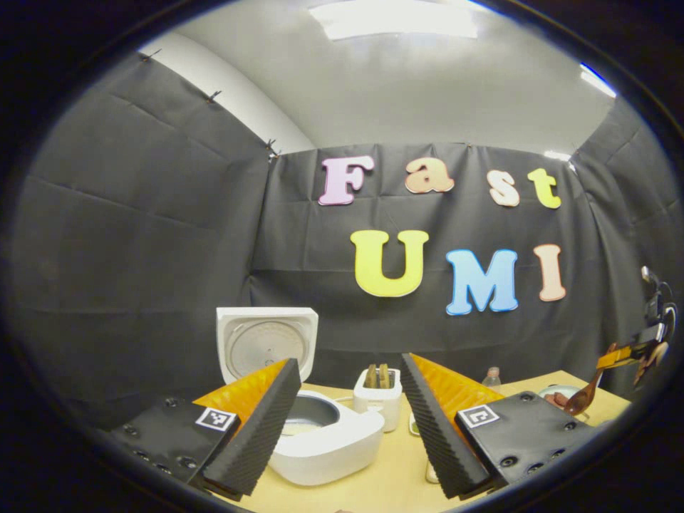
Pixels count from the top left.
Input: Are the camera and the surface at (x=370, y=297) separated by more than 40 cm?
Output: yes
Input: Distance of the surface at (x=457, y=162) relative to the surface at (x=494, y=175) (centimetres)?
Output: 23 cm
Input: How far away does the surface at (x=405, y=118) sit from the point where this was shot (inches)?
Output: 91 in
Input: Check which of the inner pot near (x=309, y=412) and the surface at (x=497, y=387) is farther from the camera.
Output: the inner pot near (x=309, y=412)
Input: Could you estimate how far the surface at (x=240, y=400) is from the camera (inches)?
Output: 3 in
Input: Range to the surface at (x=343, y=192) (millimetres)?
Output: 1177 mm
